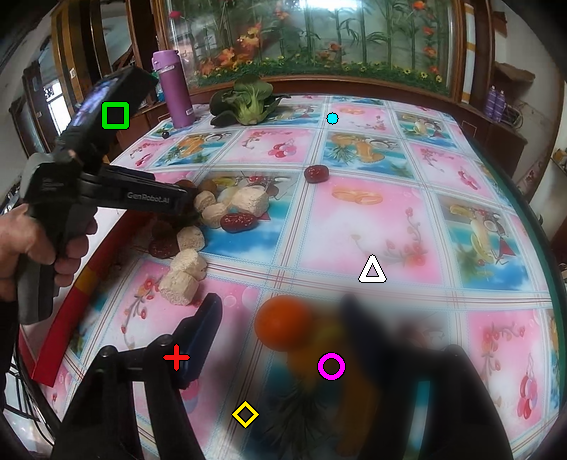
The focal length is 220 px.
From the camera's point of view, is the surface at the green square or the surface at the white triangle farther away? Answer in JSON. {"answer": "surface at the white triangle"}
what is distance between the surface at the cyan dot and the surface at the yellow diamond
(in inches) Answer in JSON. {"answer_in": 18.2}
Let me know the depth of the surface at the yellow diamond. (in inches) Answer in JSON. {"answer_in": 3.8}
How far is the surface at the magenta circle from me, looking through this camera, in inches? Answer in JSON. {"answer_in": 4.5}
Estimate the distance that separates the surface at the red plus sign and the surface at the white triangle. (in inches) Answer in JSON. {"answer_in": 5.7}
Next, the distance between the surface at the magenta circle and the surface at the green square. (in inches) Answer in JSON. {"answer_in": 8.2}
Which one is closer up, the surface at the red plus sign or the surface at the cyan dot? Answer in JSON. {"answer": "surface at the red plus sign"}
